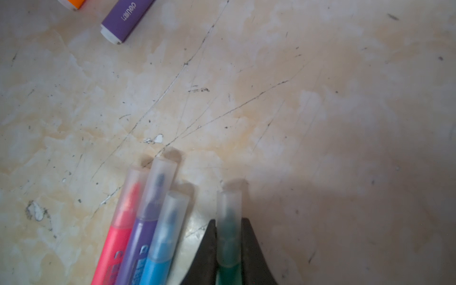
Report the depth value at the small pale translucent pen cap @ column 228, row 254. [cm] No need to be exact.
About 8 cm.
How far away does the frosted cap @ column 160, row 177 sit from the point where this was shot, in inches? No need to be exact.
I'd estimate 4 in.
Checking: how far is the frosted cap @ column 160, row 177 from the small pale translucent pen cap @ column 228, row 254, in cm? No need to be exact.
About 6 cm apart.
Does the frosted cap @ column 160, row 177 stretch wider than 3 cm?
No
